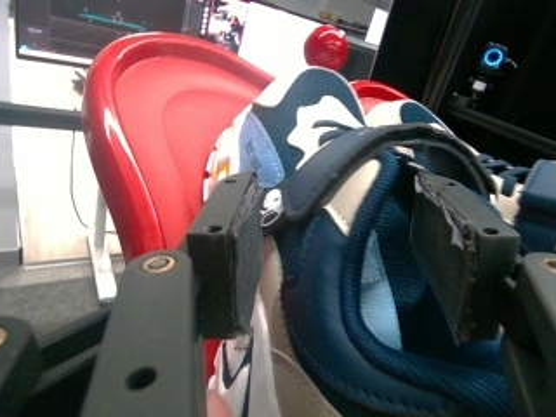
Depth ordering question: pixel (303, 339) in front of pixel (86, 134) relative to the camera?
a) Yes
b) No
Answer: a
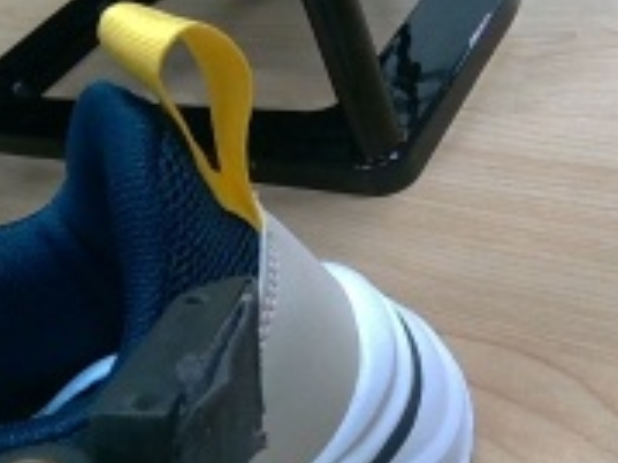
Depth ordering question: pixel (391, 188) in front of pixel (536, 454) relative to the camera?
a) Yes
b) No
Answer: b
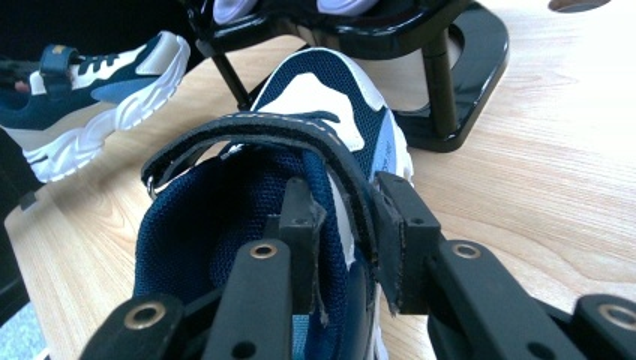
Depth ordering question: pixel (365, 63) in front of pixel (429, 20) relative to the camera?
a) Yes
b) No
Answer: b
